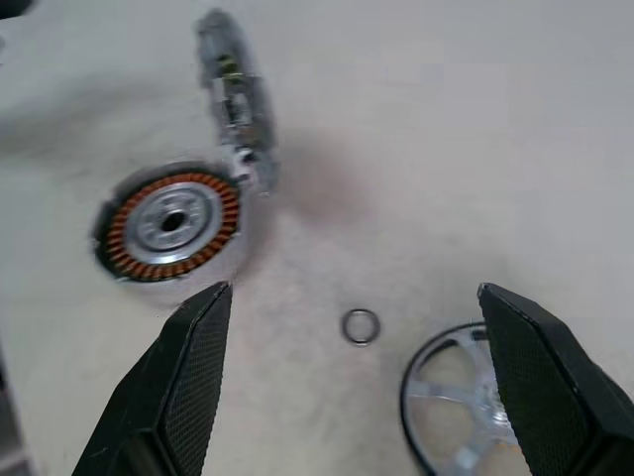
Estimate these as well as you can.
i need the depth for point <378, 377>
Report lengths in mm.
179
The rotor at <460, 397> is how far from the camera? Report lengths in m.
0.168
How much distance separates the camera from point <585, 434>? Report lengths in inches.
2.4
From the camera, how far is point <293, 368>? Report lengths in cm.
18.5
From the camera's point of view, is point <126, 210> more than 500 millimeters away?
no
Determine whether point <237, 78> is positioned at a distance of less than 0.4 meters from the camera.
yes
